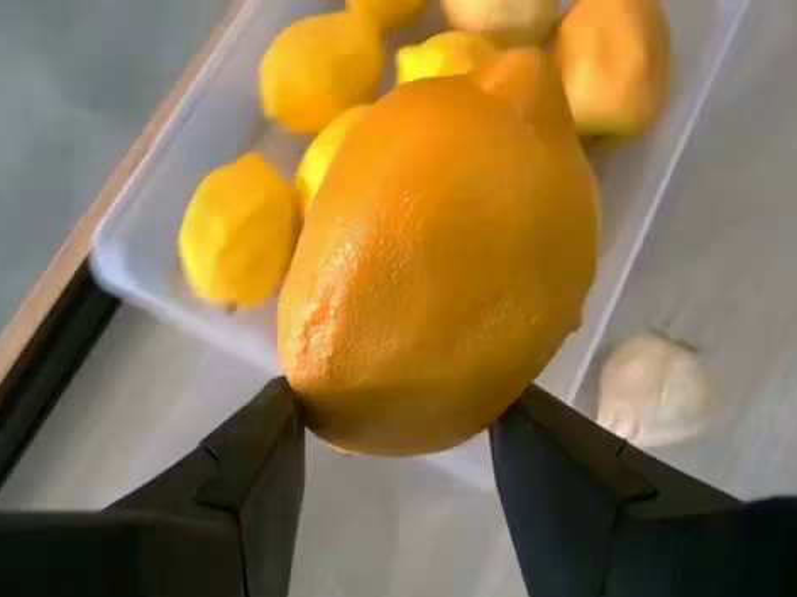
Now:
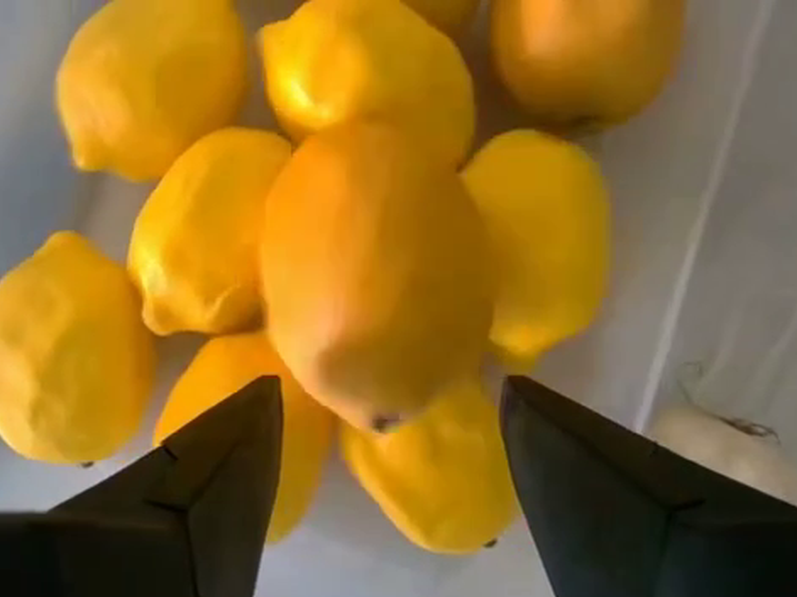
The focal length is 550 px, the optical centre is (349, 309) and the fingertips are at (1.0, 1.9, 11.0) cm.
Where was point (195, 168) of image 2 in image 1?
[349, 124]
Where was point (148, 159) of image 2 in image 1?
[313, 117]
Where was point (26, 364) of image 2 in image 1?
[223, 225]
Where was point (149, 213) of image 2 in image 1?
[313, 150]
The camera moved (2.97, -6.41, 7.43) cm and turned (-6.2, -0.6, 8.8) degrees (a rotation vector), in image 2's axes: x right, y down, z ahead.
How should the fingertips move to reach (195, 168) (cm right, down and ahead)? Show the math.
Match in image 1: (349, 124)
Lens distortion: small
With the camera's turn undone = (349, 124) rotated by (6.2, 0.6, -8.8) degrees = (321, 57)
Disparity in x = 321 - 195 = 126 px
Pixels from centre = 321 - 349 = -28 px
Depth = (focal length * move right - pixels from centre * move ahead) / disparity = (550 * 2.97 - (-28) * 7.43) / 126 = (1633.5 - (-208.04)) / 126 = 1841.54 / 126 = 14.6 cm
Right of the camera = (x - centre x) * depth / focal length = (195 - 349) * 14.6 / 550 = -4.1 cm
Down from the camera = (y - centre y) * depth / focal length = (168 - 309) * 14.6 / 550 = -3.7 cm
Offset = (right, down, depth) - fingertips = (-4.1, -3.7, 14.6) - (1.0, 1.9, 11.0) = (-5.1, -5.6, 3.6) cm
Between the fingers? no
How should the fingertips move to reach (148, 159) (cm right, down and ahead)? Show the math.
Match in image 1: (313, 117)
Lens distortion: small
With the camera's turn undone = (313, 117) rotated by (6.2, 0.6, -8.8) degrees = (282, 56)
Disparity in x = 282 - 148 = 134 px
Pixels from centre = 282 - 349 = -67 px
Depth = (focal length * move right - pixels from centre * move ahead) / disparity = (550 * 2.97 - (-67) * 7.43) / 134 = (1633.5 - (-497.81)) / 134 = 2131.31 / 134 = 15.9 cm
Right of the camera = (x - centre x) * depth / focal length = (148 - 349) * 15.9 / 550 = -5.8 cm
Down from the camera = (y - centre y) * depth / focal length = (159 - 309) * 15.9 / 550 = -4.3 cm
Offset = (right, down, depth) - fingertips = (-5.8, -4.3, 15.9) - (1.0, 1.9, 11.0) = (-6.8, -6.2, 4.9) cm
Between the fingers? no
